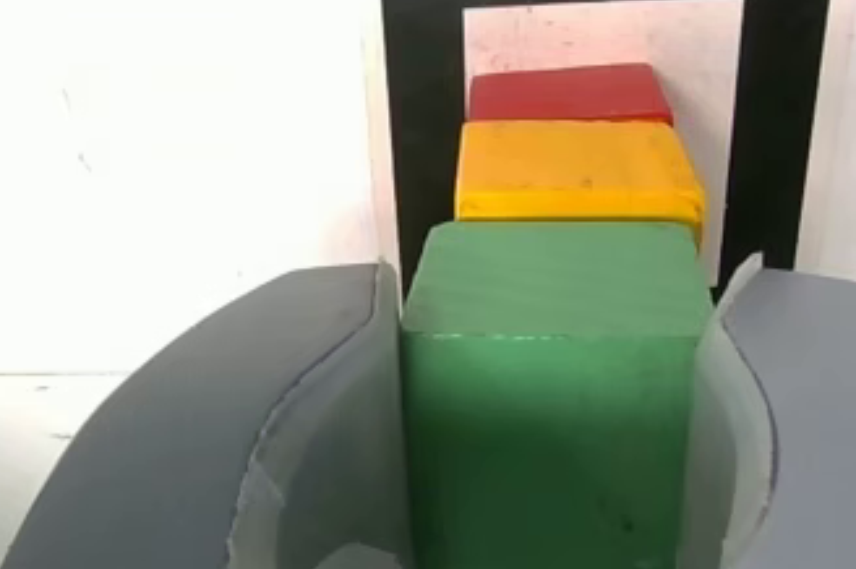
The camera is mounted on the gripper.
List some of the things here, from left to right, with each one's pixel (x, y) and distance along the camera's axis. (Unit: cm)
yellow block: [507, 170]; 16.8 cm
red block: [625, 90]; 21.2 cm

